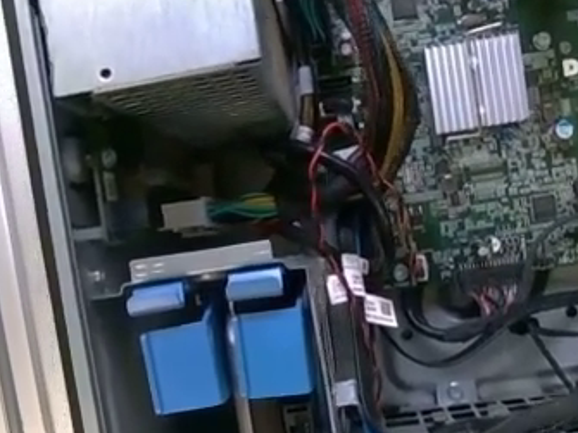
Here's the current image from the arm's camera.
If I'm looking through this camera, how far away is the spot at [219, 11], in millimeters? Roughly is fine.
198
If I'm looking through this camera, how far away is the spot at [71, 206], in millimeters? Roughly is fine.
214
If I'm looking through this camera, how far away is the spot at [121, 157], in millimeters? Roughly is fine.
235
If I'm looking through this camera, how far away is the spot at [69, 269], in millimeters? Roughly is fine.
195
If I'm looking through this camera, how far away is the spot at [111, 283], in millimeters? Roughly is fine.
213
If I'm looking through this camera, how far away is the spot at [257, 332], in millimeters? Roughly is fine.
203
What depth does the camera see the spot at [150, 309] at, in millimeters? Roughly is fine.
202
